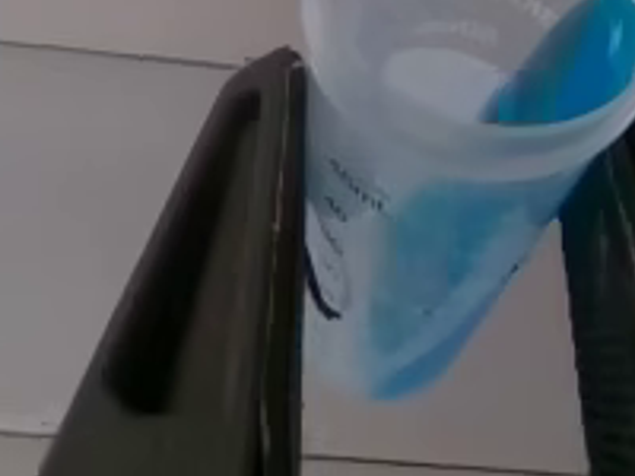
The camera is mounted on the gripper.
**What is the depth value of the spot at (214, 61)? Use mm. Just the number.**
1041

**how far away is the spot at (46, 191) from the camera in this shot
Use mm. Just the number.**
1059

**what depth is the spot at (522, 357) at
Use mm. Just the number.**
1098

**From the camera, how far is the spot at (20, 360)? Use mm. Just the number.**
1081

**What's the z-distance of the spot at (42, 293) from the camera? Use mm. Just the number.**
1073

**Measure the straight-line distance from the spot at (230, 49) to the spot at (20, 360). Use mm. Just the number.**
388

